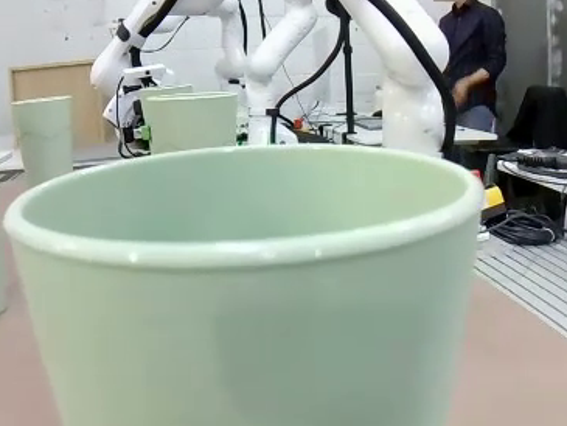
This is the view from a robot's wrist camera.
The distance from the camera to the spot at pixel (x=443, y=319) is 3 in.
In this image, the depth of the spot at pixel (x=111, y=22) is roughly 134 in.
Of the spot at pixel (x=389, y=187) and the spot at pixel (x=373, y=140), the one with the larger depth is the spot at pixel (x=373, y=140).
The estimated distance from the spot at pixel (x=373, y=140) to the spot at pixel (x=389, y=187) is 84 in.
